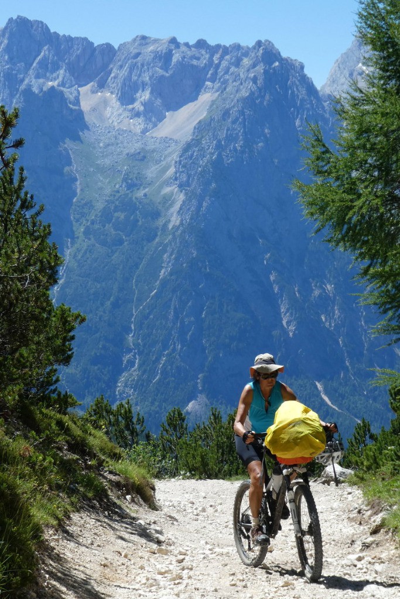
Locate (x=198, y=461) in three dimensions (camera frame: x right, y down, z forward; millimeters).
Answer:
(-62, 5708, 21109)

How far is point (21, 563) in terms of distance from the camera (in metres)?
4.69

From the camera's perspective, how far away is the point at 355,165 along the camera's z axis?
1014 cm

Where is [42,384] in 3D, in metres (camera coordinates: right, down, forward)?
(-2.74, 1.47, 10.47)

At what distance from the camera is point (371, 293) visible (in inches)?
401

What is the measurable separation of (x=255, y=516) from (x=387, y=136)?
6585 mm

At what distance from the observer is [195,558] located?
288 inches

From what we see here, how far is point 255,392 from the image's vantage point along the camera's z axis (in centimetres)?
661

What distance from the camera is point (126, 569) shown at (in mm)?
6590

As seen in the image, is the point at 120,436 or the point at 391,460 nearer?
the point at 391,460

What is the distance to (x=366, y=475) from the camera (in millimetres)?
11984

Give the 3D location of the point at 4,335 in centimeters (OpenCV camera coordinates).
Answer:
(-207, 38, 637)

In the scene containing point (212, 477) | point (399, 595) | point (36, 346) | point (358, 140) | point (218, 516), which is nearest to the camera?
point (399, 595)

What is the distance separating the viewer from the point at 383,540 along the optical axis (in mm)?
7715

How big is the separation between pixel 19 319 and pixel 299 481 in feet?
10.8

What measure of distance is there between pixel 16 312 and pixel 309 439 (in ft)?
10.5

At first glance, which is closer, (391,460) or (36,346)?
(36,346)

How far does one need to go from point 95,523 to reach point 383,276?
5834 mm

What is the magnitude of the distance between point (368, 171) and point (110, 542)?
7073 mm

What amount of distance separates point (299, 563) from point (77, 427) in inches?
220

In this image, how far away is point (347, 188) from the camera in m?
10.3

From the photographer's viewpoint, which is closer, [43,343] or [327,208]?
[43,343]

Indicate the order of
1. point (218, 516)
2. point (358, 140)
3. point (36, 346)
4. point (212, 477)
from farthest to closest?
point (212, 477) → point (218, 516) → point (358, 140) → point (36, 346)
